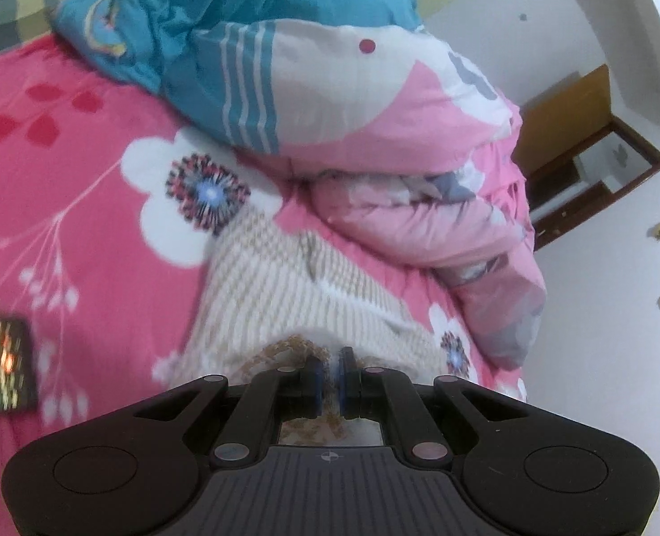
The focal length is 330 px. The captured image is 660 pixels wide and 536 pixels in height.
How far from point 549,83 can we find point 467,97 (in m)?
2.199

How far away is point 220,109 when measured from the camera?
14.60 inches

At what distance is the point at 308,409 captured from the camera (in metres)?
0.094

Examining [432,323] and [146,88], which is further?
[432,323]

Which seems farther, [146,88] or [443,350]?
[443,350]

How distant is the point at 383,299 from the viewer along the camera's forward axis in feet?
1.674

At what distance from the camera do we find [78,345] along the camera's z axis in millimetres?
199

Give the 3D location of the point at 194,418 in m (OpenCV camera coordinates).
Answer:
(-0.031, 0.034, 0.067)

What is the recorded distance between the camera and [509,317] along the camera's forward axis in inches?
28.28

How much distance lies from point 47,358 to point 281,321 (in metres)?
0.233

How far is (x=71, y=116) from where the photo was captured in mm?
274

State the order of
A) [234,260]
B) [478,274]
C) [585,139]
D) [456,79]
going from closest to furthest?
[234,260] → [456,79] → [478,274] → [585,139]

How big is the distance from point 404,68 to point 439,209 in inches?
12.31

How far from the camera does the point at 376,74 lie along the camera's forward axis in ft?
1.118

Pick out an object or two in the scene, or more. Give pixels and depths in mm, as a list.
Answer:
- pink floral bedsheet [62,184]: 244 mm

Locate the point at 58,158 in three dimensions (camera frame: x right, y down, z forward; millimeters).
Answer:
(-278, -115, 247)

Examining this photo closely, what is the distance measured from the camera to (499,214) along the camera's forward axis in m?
0.656

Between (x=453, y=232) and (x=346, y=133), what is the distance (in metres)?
0.333
